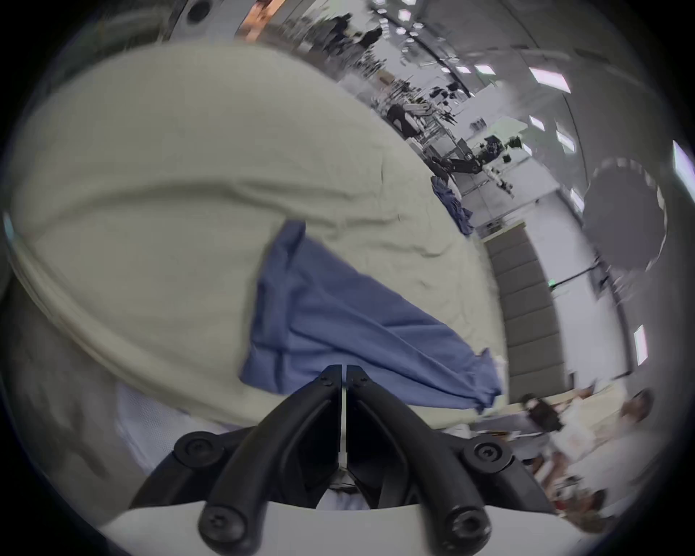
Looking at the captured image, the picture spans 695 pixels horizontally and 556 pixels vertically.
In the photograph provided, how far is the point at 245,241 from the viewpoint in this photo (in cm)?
16.4

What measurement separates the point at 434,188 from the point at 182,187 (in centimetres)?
87.6

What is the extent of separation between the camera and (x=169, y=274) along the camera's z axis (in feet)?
0.365

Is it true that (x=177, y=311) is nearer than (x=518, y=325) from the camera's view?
Yes

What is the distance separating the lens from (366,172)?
1.221ft

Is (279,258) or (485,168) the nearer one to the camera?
(279,258)

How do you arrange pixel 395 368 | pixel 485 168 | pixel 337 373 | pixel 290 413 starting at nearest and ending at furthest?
pixel 290 413 < pixel 337 373 < pixel 395 368 < pixel 485 168

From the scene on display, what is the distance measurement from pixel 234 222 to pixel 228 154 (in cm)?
9.3

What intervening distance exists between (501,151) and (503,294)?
6.811 feet

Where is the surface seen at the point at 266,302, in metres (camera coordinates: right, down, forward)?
(-0.067, 0.020, 0.161)

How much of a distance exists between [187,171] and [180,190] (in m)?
0.025

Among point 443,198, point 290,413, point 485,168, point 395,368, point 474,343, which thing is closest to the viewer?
point 290,413

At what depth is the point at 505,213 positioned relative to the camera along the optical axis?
2.271 meters

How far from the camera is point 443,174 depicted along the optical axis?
2.236m

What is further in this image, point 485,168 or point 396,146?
point 485,168

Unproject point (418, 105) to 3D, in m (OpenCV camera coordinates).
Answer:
(1.318, -3.226, 2.774)

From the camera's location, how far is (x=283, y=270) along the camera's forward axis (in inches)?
7.17

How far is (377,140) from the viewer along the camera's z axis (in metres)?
0.518

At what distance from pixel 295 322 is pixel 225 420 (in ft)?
0.340

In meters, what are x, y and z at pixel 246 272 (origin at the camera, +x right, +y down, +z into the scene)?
(-0.083, -0.006, 0.157)

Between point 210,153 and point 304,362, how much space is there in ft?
0.760

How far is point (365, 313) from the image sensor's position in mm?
235

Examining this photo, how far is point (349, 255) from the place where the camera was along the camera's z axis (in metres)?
0.251
